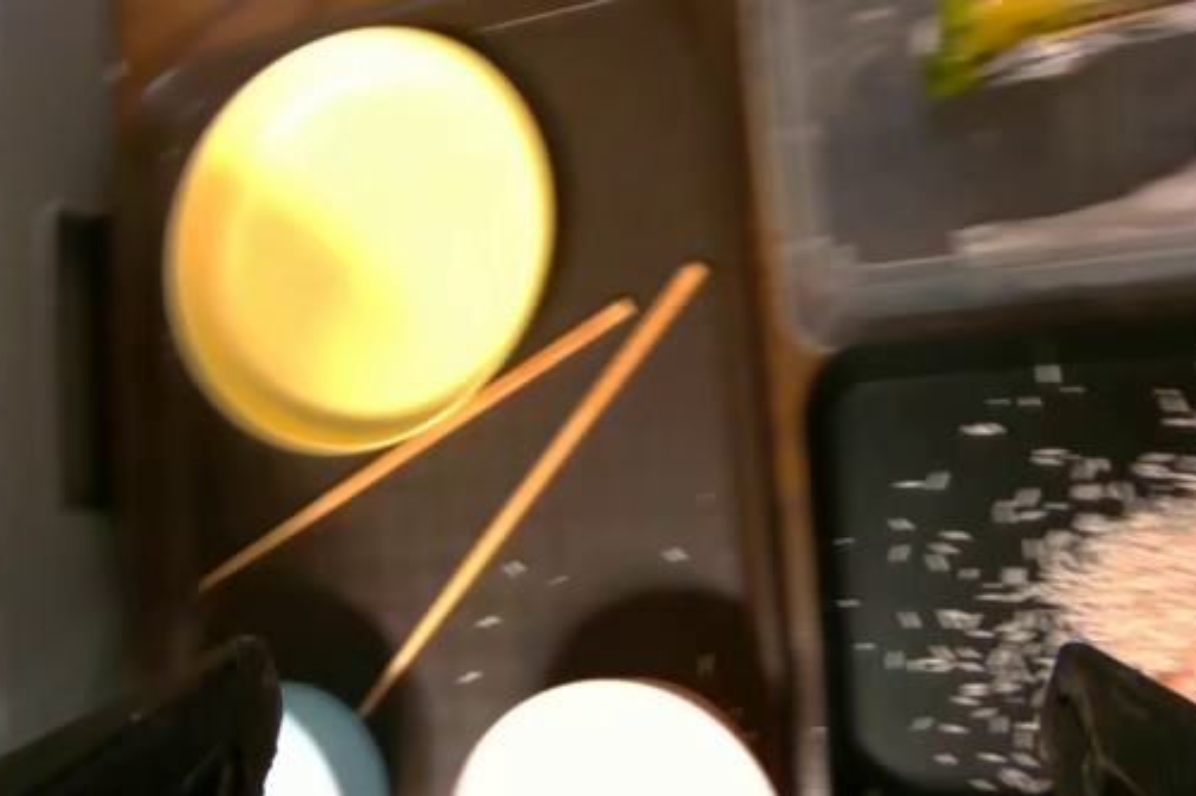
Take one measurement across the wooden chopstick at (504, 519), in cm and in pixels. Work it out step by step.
Actual span ≈ 24.3 cm
Opposite edges: (359, 710), (700, 263)
Span in pixels = √((700 - 359)² + (710 - 263)²) = 562 px
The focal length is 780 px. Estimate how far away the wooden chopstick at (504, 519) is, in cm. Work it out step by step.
Depth = focal length · actual span / span in pixels = 780 · 24.3 / 562 = 33.7 cm
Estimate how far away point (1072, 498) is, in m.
0.277
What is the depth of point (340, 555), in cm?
34.7
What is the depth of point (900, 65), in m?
0.300
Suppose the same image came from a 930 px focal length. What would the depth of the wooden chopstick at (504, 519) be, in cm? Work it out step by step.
Depth = focal length · actual span / span in pixels = 930 · 24.3 / 562 = 40.2 cm
